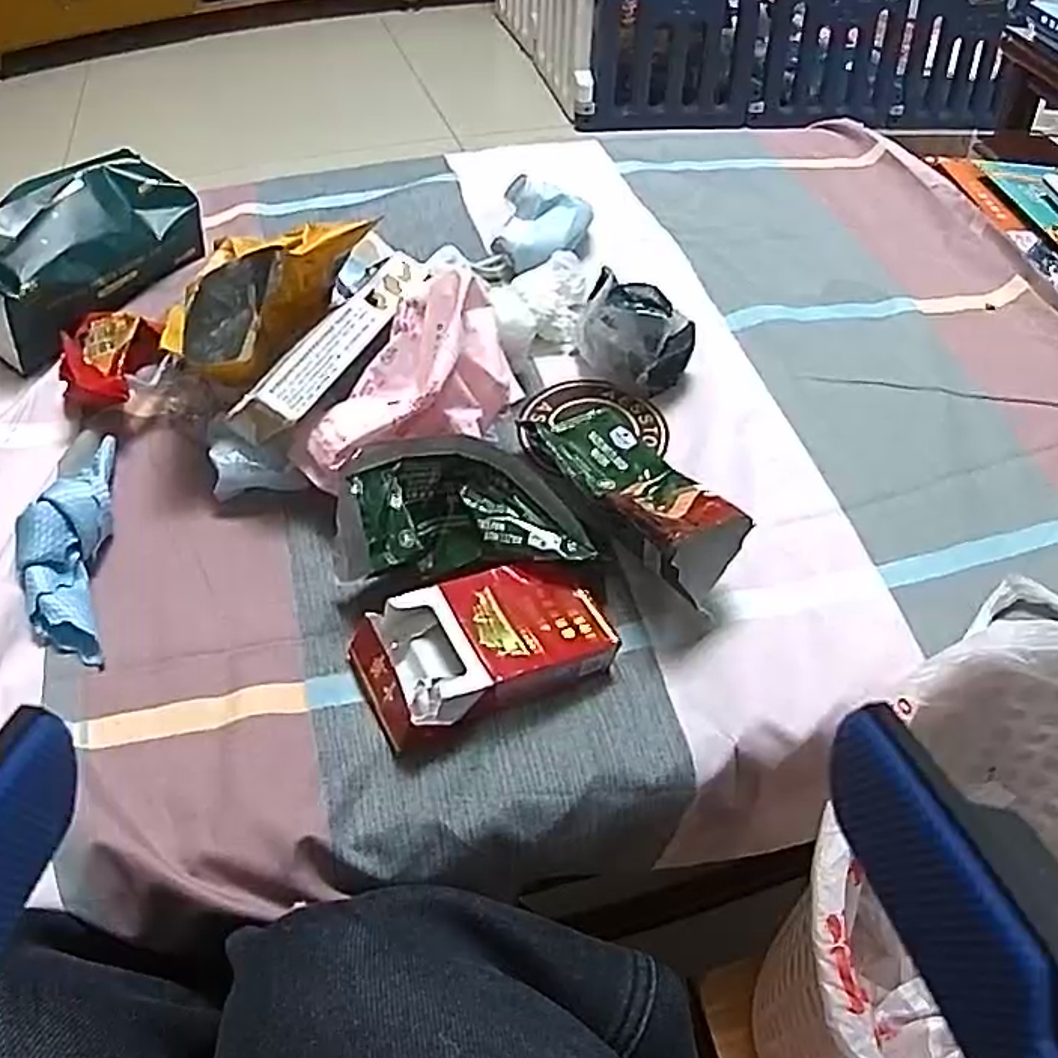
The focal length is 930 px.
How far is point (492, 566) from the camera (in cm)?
41.5
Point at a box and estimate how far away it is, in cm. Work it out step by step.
Location: (489, 638)
Opposite edges: (362, 691), (592, 596)
Span in the image = √((592 - 362)² + (691 - 596)²) = 249 px
Actual span ≈ 10.8 cm
Depth = focal length · actual span / span in the image = 930 · 10.8 / 249 = 40.3 cm
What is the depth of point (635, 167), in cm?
72.1
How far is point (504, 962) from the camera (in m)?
0.289
